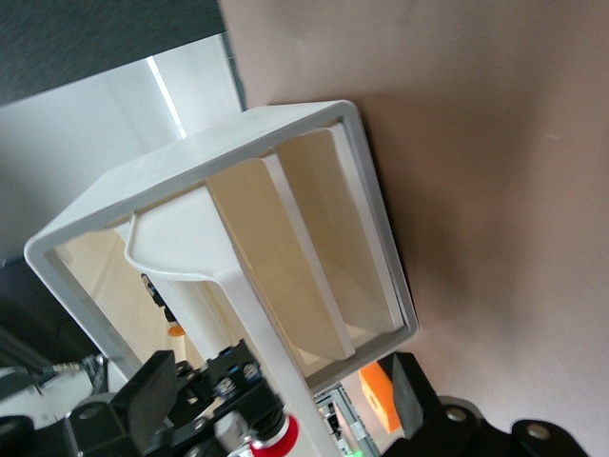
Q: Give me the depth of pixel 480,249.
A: 10.3 inches.
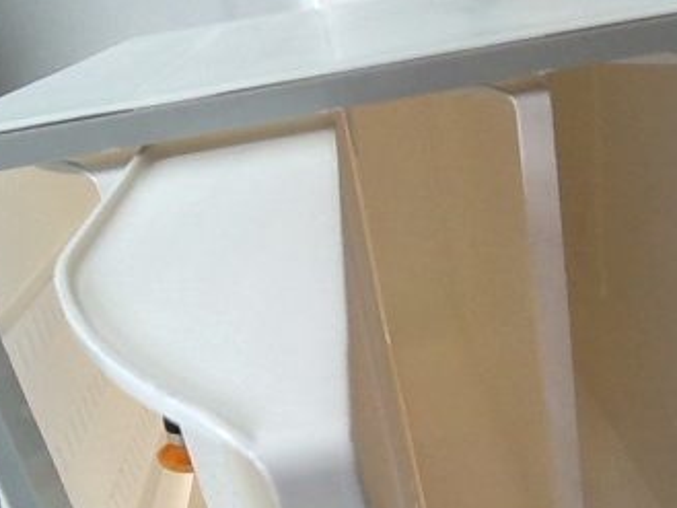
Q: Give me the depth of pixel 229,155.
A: 10.0 inches.
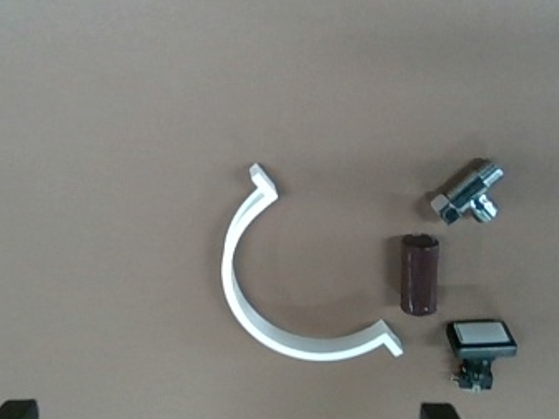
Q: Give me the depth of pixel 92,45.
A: 18.6 inches.
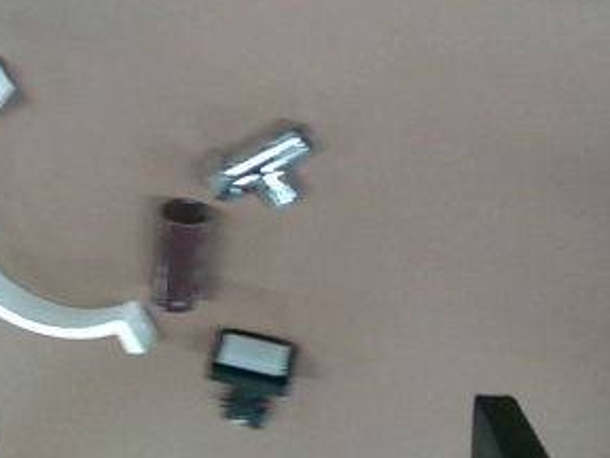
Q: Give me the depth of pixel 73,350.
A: 21.6 inches.
